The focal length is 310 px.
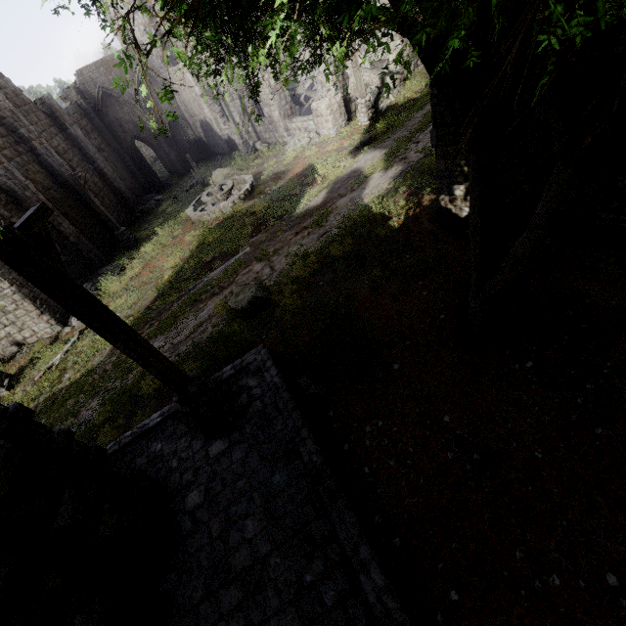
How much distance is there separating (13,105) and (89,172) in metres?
4.93

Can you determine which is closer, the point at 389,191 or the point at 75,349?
the point at 389,191

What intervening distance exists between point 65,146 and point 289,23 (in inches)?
1080

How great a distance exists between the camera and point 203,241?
15328 mm

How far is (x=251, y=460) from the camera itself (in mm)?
5883

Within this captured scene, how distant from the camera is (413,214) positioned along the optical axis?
33.8 ft

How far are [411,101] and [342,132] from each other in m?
3.91

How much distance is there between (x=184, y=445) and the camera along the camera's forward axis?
6668mm

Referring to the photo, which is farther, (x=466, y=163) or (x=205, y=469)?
(x=466, y=163)

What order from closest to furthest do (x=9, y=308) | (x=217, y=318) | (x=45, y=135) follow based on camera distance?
(x=217, y=318) < (x=9, y=308) < (x=45, y=135)

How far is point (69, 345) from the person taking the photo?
13.3 meters

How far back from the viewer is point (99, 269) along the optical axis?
725 inches

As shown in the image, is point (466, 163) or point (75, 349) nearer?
point (466, 163)

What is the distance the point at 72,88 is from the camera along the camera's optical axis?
78.5ft

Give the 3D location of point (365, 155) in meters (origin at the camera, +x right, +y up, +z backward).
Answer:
(2.43, 7.35, -14.55)

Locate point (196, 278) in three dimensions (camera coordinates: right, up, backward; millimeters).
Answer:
(-4898, 1455, -13117)

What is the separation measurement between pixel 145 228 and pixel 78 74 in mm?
14625

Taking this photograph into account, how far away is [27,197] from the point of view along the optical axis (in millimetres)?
15859

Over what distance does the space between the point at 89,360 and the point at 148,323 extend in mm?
2596

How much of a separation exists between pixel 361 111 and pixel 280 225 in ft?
30.2

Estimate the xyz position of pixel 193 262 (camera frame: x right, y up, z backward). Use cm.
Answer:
(-533, 224, -1391)

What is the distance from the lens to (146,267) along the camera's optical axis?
16.0 m

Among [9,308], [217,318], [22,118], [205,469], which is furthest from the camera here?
[22,118]
